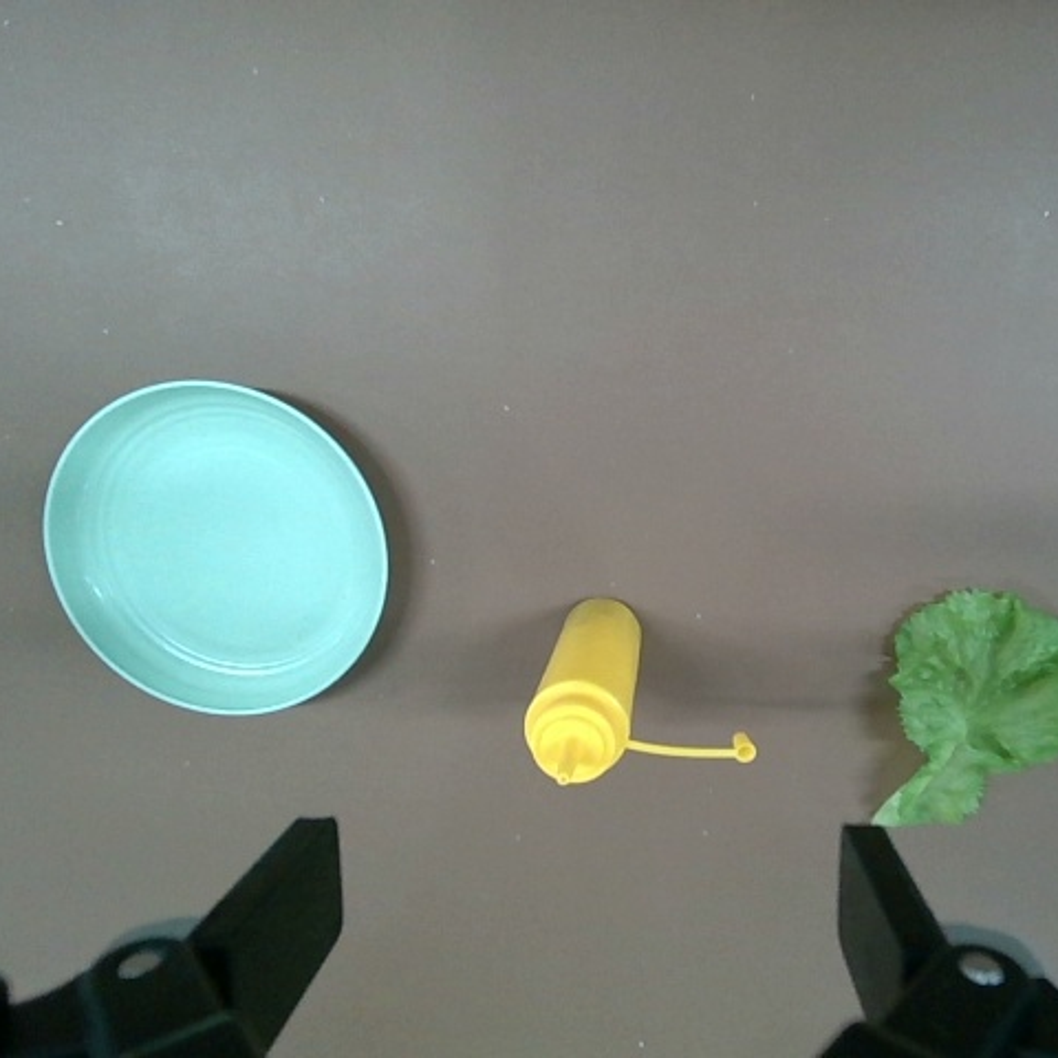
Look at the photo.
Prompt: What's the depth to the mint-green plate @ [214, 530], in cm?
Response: around 50.1 cm

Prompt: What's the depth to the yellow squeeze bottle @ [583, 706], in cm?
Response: around 37.2 cm

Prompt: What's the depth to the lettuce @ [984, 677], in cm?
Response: around 51.2 cm

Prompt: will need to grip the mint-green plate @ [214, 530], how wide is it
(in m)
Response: around 0.198 m

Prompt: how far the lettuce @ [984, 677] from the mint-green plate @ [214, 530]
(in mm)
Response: around 467 mm

